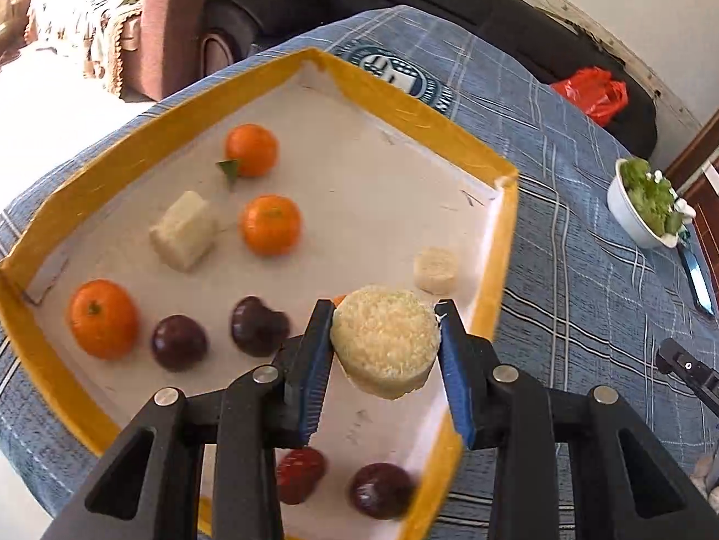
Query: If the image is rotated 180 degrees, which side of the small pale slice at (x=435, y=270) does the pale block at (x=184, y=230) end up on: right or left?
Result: Right
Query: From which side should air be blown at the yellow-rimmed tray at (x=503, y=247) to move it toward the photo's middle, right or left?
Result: Right
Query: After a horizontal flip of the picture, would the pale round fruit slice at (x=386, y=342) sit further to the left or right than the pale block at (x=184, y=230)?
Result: Left
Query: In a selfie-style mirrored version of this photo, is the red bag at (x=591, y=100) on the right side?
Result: No
